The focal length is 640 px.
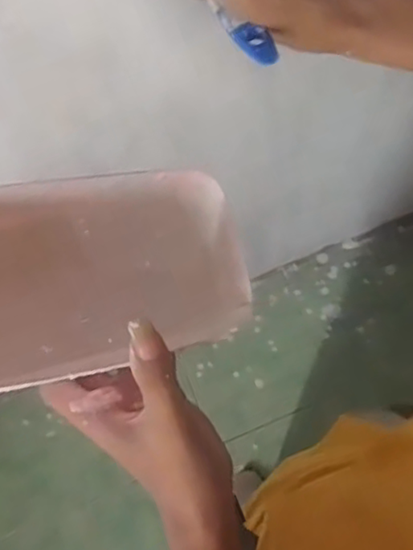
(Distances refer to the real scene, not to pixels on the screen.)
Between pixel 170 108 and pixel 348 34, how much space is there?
1.197ft

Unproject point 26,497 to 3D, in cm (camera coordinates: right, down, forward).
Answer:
(-39.1, 46.7, 145.9)

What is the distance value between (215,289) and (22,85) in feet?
1.01

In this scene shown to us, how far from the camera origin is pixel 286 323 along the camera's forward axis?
1.54 meters

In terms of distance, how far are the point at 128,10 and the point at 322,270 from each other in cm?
110.0

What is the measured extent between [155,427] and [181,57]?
16.43 inches

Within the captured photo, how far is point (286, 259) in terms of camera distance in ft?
5.08

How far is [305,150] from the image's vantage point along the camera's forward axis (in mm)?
1054

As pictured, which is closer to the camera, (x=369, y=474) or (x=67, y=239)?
(x=67, y=239)

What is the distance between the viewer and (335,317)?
1556 mm

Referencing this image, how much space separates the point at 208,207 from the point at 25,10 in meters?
0.25

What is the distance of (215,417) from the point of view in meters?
1.46

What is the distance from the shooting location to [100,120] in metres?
0.70

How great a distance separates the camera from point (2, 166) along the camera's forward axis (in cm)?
68.3

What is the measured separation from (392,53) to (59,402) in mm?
301

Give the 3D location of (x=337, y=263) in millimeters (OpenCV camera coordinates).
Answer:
(318, -37, 1570)

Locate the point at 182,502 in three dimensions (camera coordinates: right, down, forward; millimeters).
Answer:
(-14, 125, 384)

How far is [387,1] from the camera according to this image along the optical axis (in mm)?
382

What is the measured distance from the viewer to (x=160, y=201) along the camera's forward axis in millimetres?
422
